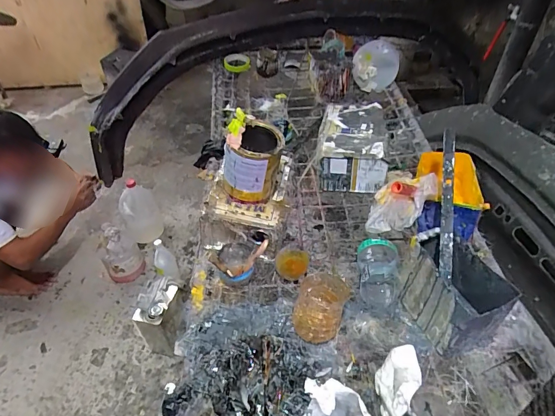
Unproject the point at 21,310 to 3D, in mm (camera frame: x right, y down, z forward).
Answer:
(-1090, 438, 1595)

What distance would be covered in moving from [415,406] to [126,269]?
4.495 ft

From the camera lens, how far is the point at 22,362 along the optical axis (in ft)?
4.67

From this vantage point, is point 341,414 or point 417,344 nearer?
point 341,414

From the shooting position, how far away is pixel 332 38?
141.3 cm

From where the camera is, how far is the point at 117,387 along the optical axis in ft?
4.39

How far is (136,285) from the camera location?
5.565 feet

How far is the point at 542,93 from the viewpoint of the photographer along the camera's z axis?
1401 mm

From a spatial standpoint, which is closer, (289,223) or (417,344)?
(417,344)

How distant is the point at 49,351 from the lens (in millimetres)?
1452

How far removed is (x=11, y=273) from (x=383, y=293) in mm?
1681

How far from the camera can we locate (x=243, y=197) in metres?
0.73

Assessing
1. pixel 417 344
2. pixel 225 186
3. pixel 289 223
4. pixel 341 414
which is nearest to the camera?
pixel 341 414

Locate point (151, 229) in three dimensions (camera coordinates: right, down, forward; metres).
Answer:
(-0.609, 0.104, 1.806)

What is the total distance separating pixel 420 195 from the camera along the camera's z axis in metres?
0.66

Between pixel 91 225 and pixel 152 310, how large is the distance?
988 mm

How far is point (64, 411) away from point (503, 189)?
1.80 metres

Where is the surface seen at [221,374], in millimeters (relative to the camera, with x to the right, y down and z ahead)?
(-84, 252, 566)

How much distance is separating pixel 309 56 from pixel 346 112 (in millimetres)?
417

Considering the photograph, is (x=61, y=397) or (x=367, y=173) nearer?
(x=367, y=173)

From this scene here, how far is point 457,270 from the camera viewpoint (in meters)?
0.67

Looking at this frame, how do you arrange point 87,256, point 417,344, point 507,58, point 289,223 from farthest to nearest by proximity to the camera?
point 507,58 → point 87,256 → point 289,223 → point 417,344

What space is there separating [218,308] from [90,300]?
119.0cm
